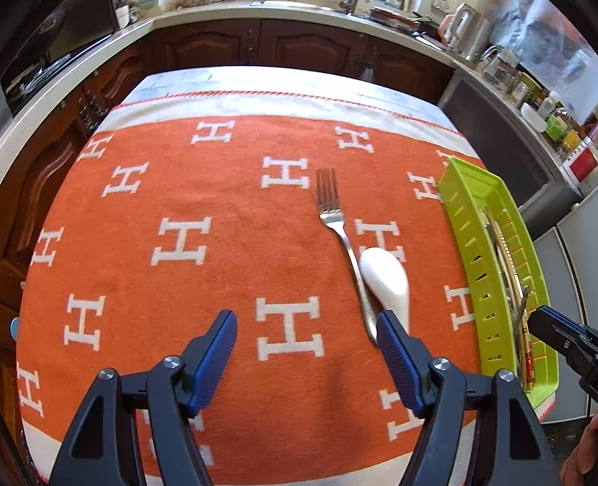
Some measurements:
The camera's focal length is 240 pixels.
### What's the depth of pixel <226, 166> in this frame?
23.1cm

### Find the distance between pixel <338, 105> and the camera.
32.9cm

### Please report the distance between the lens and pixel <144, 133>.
24.3cm

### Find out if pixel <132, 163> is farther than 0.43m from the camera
No

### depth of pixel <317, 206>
22.2cm

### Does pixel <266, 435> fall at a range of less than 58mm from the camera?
No

